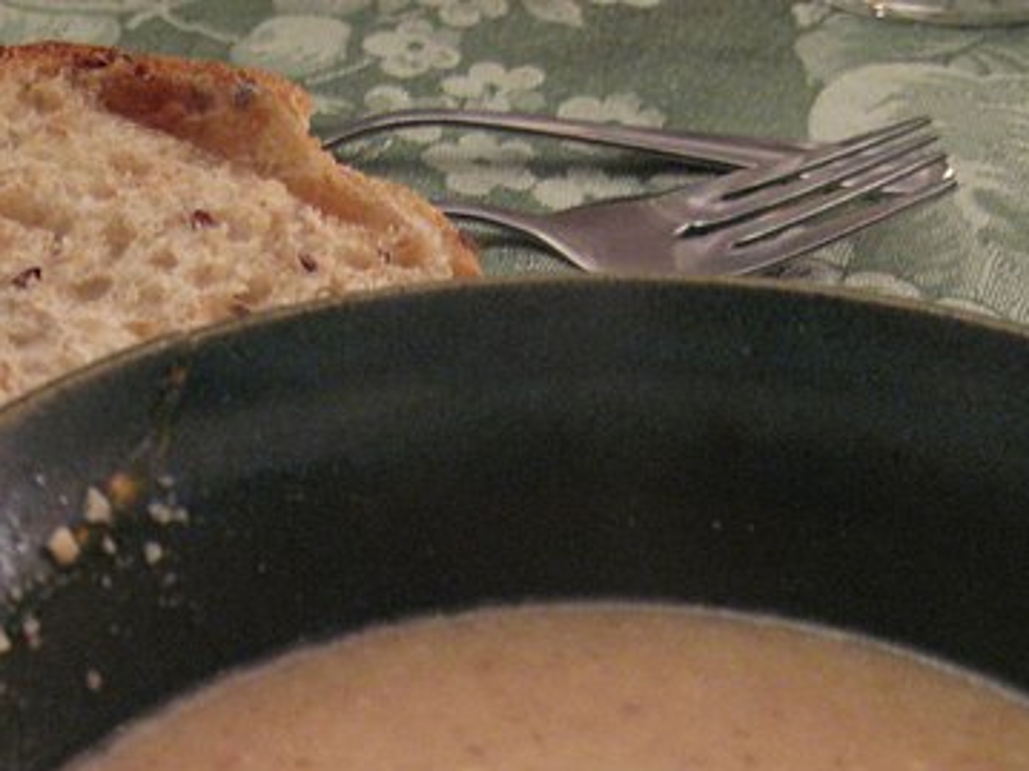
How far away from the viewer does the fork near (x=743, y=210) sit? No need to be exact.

Around 0.54 m.

